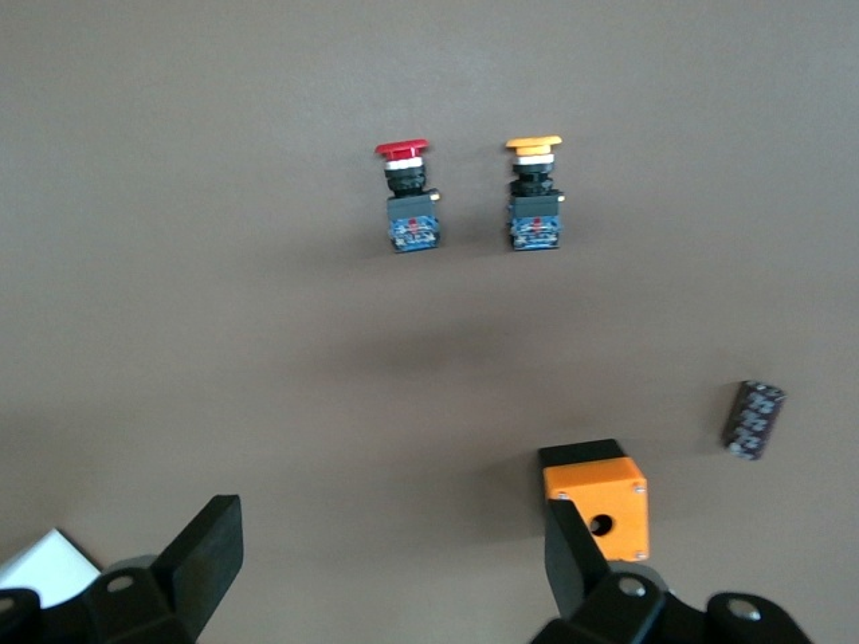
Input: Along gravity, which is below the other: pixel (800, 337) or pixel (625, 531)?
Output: pixel (800, 337)
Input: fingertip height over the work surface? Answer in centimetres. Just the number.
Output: 26.9
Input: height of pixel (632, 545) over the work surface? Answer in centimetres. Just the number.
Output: 6.2
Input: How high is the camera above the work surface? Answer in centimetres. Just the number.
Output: 40.8
